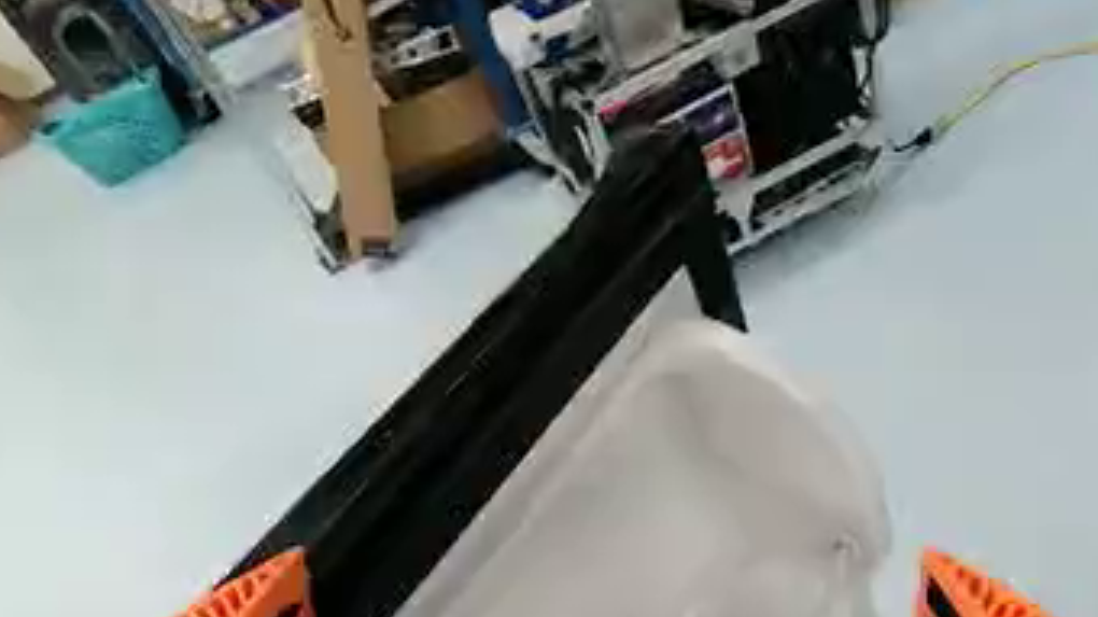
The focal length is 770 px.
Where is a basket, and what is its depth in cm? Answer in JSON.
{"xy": [127, 130], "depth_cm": 350.0}
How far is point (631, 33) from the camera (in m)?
1.43
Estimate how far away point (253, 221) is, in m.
2.71
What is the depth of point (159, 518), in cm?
162.0
